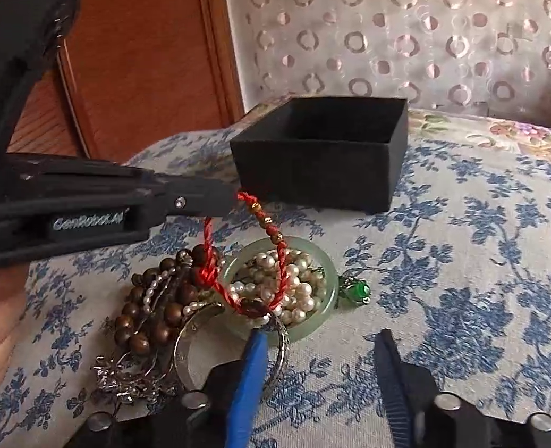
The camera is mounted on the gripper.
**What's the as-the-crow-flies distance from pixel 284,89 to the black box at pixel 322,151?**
2.24 metres

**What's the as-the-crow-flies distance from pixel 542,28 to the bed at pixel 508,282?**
2.10 metres

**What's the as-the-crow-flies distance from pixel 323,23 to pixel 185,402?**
2.27 metres

